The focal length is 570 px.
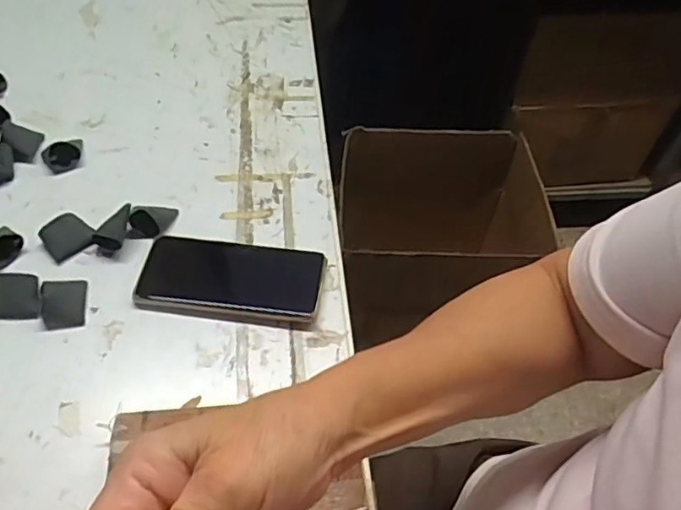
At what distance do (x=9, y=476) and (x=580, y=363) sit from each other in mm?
397

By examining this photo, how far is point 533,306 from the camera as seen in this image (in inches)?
12.99

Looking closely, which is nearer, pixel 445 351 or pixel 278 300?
pixel 445 351

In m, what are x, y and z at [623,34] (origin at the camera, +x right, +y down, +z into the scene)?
(0.533, -0.415, 1.080)

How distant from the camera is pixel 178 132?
25.53 inches

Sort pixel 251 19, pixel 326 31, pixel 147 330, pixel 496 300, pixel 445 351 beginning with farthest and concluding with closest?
pixel 326 31 → pixel 251 19 → pixel 147 330 → pixel 496 300 → pixel 445 351

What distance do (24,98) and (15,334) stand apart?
322mm

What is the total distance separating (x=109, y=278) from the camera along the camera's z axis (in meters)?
0.52

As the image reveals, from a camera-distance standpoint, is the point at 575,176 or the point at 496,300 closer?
the point at 496,300

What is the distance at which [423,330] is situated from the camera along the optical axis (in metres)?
0.32

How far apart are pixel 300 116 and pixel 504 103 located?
680 millimetres

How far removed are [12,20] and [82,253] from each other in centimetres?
46.3

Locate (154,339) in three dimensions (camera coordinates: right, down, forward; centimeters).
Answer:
(-15.8, 7.1, 48.7)

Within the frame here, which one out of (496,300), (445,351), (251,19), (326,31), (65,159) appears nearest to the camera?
(445,351)

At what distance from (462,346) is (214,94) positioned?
507 millimetres

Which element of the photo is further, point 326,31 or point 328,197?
point 326,31

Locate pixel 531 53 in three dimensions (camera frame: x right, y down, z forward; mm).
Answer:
(363, -382, 1089)

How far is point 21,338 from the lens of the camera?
0.48 m

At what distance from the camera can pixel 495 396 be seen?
1.040ft

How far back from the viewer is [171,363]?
473mm

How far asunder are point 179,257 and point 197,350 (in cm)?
9.2

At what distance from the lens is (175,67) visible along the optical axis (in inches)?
28.66

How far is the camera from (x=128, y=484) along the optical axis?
206mm
